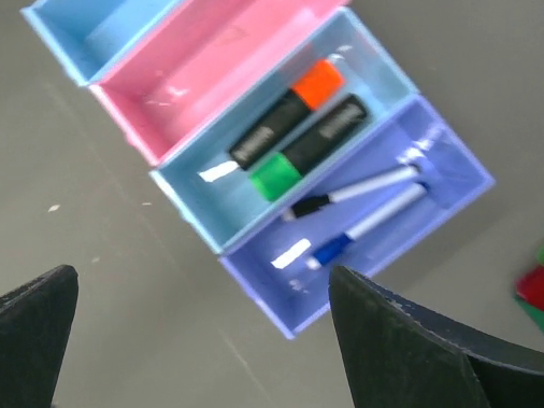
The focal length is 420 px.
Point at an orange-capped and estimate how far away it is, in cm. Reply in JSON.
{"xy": [324, 80], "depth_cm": 32.4}
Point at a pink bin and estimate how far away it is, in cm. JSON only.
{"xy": [261, 4], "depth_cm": 34.0}
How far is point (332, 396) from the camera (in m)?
0.362
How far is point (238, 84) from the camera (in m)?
0.348
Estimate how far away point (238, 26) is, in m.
0.344
